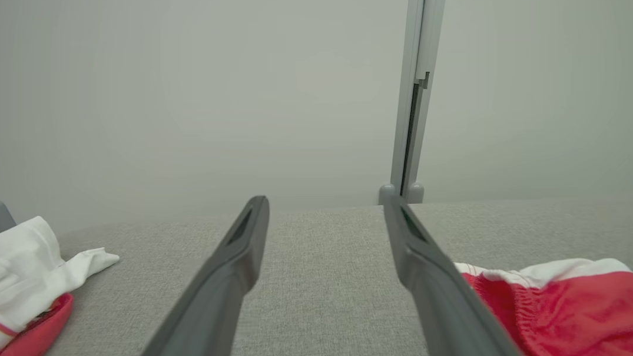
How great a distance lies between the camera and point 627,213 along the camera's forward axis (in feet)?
1.134

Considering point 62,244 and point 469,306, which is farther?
point 62,244

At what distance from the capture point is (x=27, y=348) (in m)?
0.198

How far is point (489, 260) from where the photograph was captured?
270mm

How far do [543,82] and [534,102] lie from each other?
46 mm

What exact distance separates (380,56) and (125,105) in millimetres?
540

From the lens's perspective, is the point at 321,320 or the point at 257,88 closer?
the point at 321,320

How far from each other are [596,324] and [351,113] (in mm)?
541

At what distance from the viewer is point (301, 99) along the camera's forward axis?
623mm

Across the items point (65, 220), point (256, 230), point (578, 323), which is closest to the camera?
point (256, 230)

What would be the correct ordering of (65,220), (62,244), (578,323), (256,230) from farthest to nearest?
(65,220), (62,244), (578,323), (256,230)

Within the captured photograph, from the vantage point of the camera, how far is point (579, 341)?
15.6 centimetres

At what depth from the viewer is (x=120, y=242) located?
34.4cm

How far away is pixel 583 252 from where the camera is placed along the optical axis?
0.895 ft

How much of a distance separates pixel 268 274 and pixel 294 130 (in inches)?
16.86

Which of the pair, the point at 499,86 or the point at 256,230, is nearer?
the point at 256,230

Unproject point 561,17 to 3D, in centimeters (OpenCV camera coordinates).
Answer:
(50.4, -33.2, 55.1)

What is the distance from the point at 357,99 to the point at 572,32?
0.476m

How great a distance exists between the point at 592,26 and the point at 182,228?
86.3cm

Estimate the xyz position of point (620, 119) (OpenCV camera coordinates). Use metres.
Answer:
(0.750, -0.147, 0.643)

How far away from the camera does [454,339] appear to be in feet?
0.183

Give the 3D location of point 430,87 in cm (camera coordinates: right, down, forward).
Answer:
(24.6, -19.7, 61.4)

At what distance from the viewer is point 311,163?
2.263 ft
